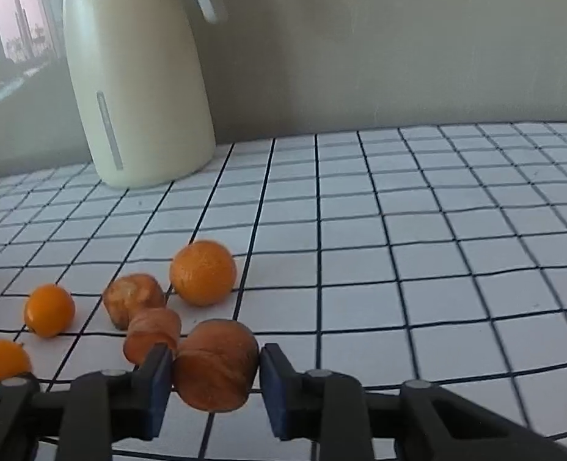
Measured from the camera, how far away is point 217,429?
0.602 feet

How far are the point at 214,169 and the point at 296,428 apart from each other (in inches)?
14.89

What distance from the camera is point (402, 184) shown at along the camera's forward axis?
1.211 feet

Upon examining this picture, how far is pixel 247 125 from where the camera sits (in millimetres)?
533

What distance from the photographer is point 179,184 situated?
426mm

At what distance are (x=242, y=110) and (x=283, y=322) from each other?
0.344 meters

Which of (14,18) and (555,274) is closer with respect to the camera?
(555,274)

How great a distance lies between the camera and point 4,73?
1.683 feet

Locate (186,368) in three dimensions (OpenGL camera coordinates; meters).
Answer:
(-0.026, -0.037, -0.118)

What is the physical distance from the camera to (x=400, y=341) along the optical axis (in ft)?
0.719

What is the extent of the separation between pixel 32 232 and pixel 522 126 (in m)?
0.531

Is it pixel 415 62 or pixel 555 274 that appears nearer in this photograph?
pixel 555 274

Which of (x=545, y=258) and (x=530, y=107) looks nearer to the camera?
(x=545, y=258)

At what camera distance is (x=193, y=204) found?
38.5cm

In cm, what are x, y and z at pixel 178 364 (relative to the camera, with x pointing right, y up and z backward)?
(-2.8, -3.7, -11.9)

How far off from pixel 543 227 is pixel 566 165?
130 millimetres

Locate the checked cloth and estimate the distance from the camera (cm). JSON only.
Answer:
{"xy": [472, 259], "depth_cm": 27.0}

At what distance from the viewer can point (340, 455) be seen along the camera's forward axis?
65 millimetres
